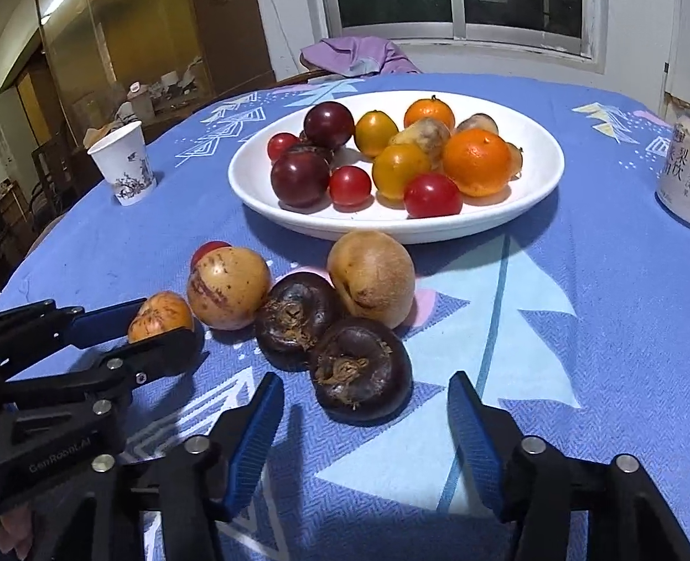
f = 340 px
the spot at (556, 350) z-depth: 13 centimeters
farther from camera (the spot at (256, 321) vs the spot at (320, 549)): the spot at (256, 321)
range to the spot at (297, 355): 15 centimeters
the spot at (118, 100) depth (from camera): 136 centimeters
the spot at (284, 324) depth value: 15 centimeters
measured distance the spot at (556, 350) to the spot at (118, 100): 208 centimeters
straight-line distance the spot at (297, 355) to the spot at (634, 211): 27 centimeters
